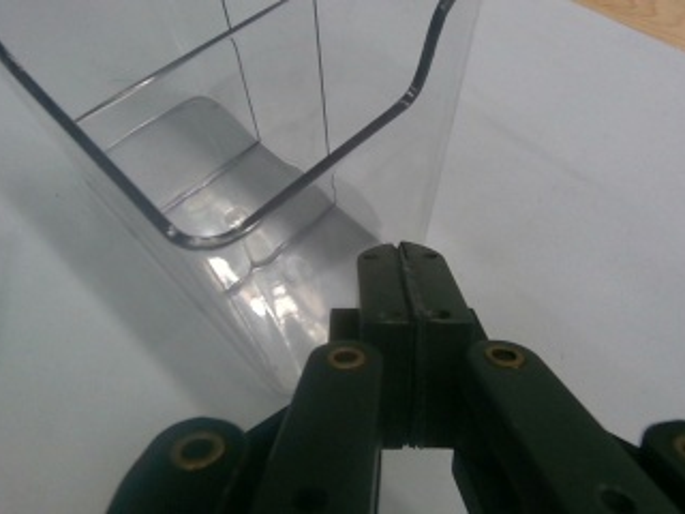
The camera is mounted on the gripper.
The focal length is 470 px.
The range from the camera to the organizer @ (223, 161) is 18.1 cm.
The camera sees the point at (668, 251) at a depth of 15.5 cm.
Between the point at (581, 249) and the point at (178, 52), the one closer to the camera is the point at (581, 249).
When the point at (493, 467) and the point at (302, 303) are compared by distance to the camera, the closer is the point at (493, 467).
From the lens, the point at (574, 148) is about 17.9 cm away.
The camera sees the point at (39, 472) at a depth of 13.0 cm.
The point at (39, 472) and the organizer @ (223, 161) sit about 11.5 cm from each other.
